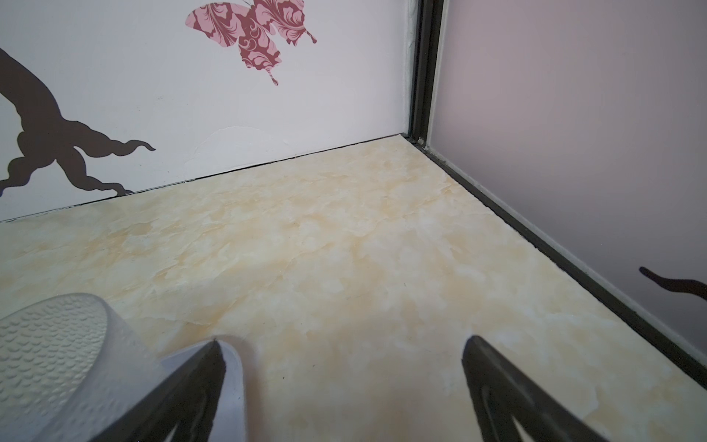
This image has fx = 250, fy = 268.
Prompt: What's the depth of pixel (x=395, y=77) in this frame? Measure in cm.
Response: 48

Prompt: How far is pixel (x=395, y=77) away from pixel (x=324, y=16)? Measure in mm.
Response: 159

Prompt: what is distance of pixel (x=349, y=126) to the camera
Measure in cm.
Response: 49

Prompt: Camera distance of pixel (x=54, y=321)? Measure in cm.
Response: 11

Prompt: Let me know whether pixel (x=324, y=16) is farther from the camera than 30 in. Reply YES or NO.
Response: NO

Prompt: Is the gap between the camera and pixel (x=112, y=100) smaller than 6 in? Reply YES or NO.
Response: NO

